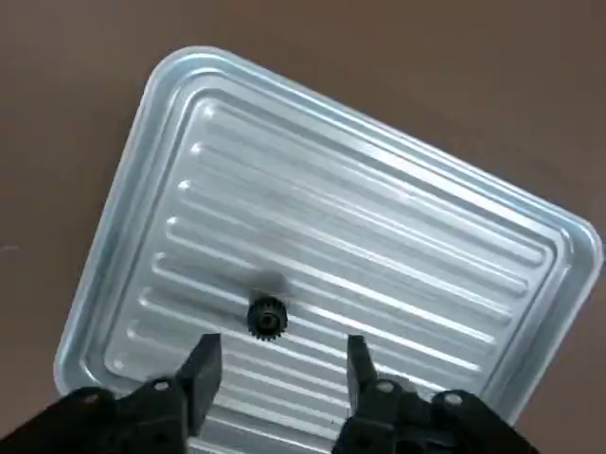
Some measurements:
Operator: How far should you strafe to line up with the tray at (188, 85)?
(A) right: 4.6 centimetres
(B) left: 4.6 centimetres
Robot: B
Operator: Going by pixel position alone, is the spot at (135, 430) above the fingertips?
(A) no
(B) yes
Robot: A
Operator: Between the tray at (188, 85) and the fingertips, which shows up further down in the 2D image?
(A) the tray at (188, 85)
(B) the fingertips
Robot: B
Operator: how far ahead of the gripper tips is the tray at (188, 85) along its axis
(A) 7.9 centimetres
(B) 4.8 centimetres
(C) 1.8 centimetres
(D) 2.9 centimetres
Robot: D
